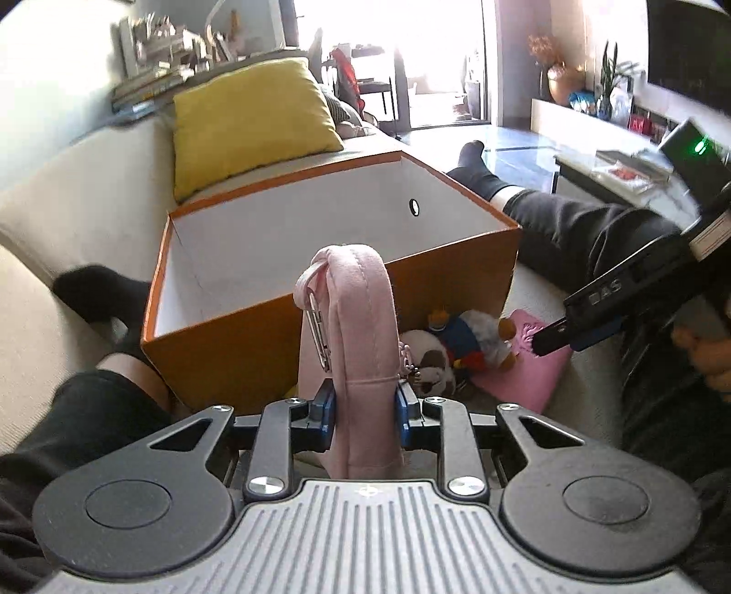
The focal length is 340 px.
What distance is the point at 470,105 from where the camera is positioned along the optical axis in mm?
2759

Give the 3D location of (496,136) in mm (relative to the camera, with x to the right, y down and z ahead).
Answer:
(1096, -1399, 2402)

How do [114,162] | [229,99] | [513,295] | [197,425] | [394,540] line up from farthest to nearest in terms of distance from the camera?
[229,99] → [114,162] → [513,295] → [197,425] → [394,540]

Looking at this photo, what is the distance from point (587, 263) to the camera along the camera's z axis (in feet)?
1.086

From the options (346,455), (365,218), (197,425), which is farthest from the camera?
(365,218)

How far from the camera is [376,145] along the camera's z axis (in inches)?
33.50

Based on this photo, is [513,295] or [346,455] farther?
[513,295]

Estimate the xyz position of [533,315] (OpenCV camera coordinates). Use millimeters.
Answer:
(192, 7, 352)

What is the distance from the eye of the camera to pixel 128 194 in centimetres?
53.6

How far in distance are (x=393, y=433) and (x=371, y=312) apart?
47 mm

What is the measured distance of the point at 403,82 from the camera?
7.245ft

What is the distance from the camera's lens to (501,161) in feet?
6.506

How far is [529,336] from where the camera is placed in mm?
304

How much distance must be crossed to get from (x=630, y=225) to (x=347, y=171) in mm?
332

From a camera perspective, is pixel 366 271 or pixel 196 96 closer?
pixel 366 271

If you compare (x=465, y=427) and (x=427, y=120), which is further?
(x=427, y=120)

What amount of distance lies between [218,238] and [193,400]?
21.8 centimetres

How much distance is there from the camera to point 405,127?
7.984 feet

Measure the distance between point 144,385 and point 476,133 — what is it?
2943mm

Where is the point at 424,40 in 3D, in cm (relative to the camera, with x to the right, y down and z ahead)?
(54.7, -231.5, 229.1)

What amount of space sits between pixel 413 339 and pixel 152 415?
20.9cm

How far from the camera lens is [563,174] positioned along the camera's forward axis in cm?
78.6

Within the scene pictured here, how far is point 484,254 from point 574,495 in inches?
8.88
